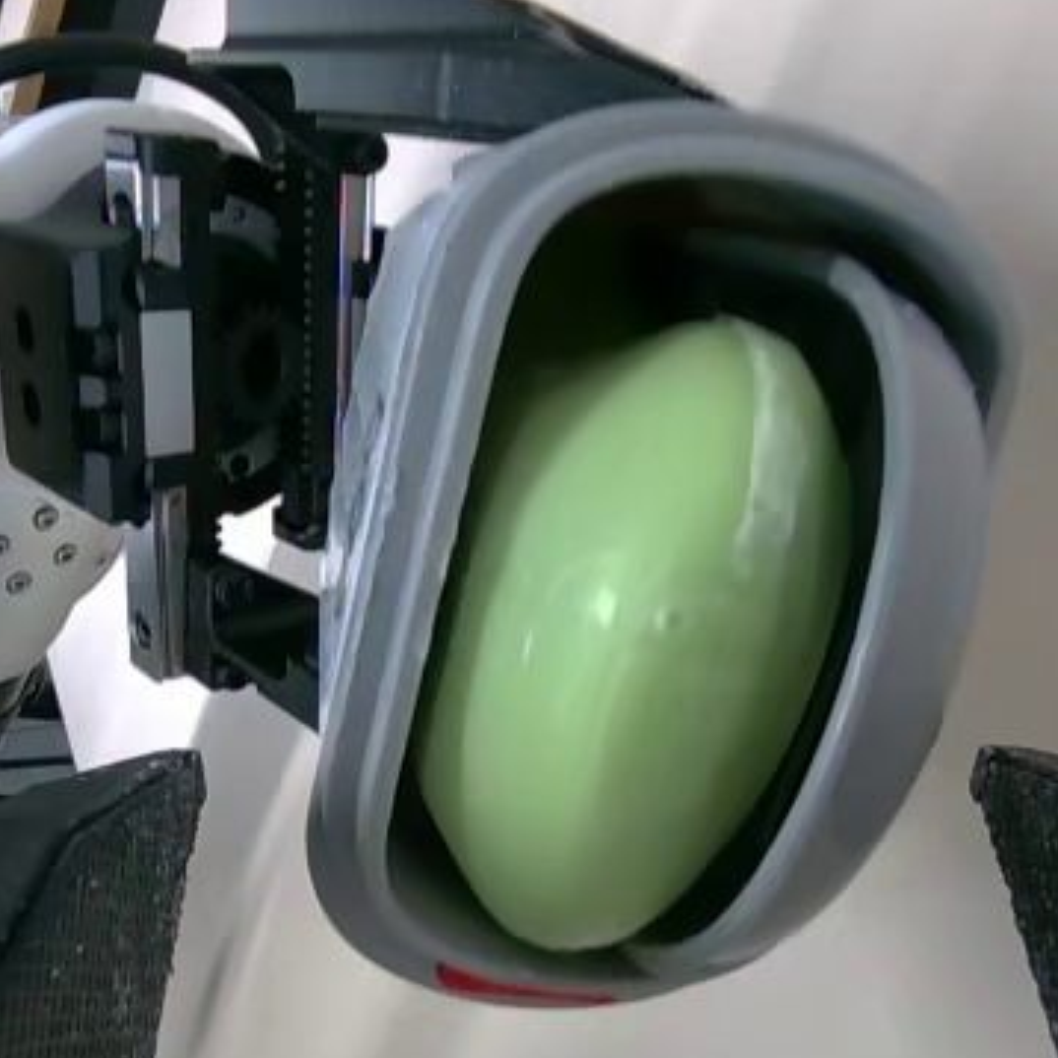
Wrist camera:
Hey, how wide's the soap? About 0.025m.
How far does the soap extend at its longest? About 0.046m.
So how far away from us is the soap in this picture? About 0.070m.
